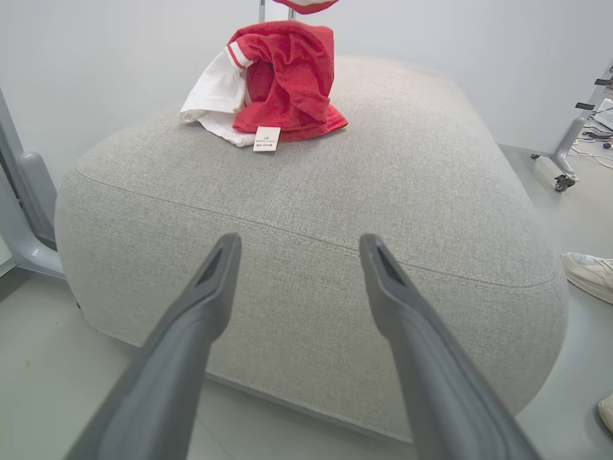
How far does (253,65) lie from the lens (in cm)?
32.5

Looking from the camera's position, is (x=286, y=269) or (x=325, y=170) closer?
(x=286, y=269)

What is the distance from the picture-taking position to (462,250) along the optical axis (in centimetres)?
26.1

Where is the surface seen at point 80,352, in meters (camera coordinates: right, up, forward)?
(-0.370, -0.201, 0.509)

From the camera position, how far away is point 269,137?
32.9cm

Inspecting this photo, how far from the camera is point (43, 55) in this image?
0.506 meters

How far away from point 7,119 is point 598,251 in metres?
1.452

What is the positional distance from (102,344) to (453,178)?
1.939ft

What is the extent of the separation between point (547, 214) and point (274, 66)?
44.33 inches

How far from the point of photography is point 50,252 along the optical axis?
57.6 cm

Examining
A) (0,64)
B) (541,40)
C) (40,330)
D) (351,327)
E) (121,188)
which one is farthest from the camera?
(541,40)

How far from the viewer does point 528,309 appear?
0.247m

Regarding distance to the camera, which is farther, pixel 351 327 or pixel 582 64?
pixel 582 64

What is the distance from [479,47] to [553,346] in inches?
48.04

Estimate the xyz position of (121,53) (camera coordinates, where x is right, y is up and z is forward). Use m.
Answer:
(-0.402, 0.382, 0.655)

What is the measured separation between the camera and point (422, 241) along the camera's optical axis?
0.266m

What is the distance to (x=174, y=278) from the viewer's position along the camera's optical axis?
30.5 centimetres

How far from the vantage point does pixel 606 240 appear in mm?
958

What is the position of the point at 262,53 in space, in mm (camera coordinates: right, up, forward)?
(-44, 177, 306)

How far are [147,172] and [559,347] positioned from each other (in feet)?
1.369

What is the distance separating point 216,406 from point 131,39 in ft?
2.503

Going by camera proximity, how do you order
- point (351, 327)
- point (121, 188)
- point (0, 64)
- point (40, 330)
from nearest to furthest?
point (351, 327)
point (121, 188)
point (0, 64)
point (40, 330)

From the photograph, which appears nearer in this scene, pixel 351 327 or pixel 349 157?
pixel 351 327
